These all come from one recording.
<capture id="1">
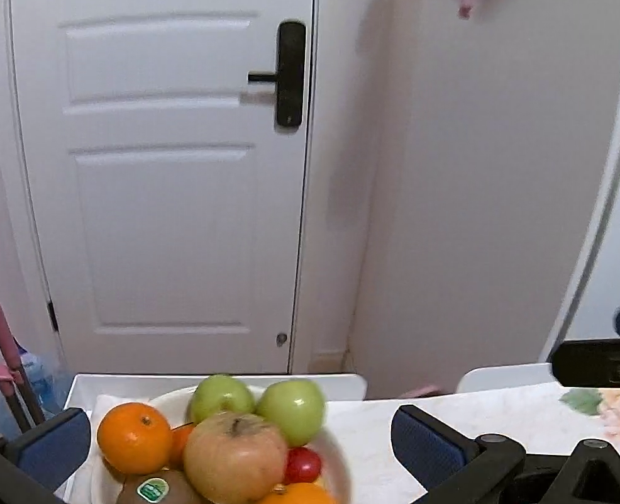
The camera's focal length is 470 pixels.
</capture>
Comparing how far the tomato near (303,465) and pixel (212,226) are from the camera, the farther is pixel (212,226).
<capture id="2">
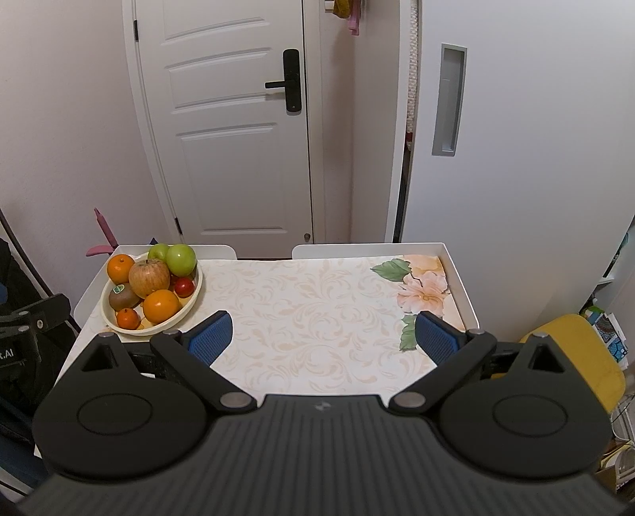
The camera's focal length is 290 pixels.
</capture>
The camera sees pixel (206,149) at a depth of 50.4 inches.
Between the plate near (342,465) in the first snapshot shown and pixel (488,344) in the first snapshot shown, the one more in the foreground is the plate near (342,465) in the first snapshot shown.
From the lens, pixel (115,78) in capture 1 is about 41.1 inches away.
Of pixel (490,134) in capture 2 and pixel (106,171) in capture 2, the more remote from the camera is pixel (106,171) in capture 2.
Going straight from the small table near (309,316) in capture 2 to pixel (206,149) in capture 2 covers 44.9 inches.
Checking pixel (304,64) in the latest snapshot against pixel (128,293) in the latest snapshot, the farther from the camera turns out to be pixel (304,64) in the latest snapshot.
